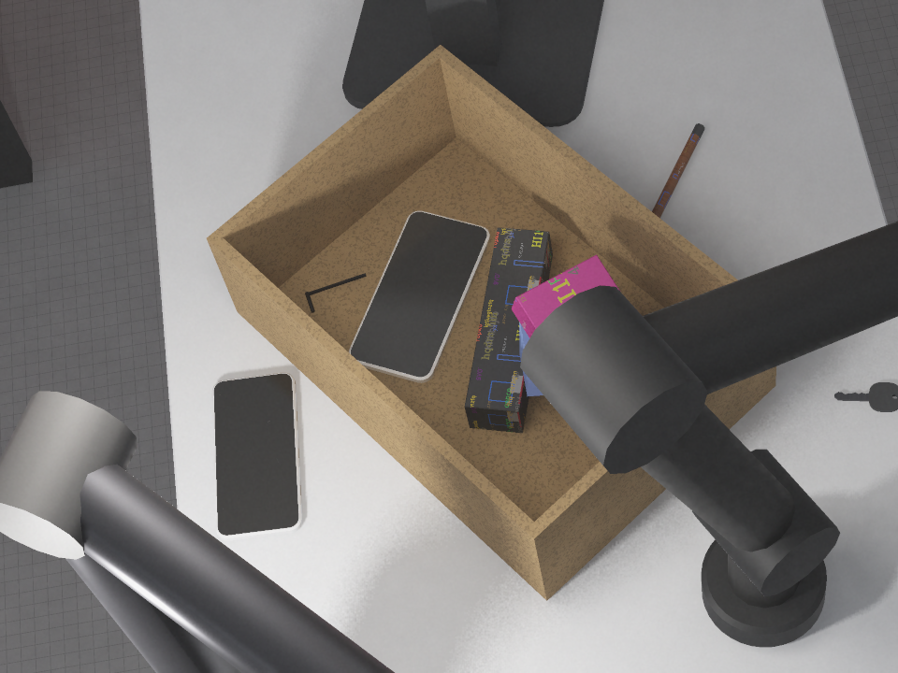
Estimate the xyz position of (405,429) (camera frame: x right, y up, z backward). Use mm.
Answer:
(-33, -71, -1573)

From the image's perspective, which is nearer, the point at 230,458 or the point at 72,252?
the point at 230,458

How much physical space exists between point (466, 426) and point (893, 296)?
51.9 cm

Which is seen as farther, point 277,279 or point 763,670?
point 277,279

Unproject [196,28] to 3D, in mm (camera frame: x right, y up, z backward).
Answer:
(-235, 288, -1919)

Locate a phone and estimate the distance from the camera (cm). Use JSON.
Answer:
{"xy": [420, 296], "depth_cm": 173.3}

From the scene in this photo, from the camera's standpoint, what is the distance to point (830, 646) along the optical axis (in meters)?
1.552

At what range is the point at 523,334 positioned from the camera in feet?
5.326

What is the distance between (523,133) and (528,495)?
0.298 m

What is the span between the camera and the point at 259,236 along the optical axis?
1693 millimetres

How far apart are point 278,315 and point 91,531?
0.570 meters

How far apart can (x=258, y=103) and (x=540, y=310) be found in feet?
1.392

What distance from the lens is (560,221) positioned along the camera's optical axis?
1.759m

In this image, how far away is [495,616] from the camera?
1.597m

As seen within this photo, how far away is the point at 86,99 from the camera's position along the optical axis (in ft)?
10.100

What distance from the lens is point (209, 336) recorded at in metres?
1.753

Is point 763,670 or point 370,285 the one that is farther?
point 370,285

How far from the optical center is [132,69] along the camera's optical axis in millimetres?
3096
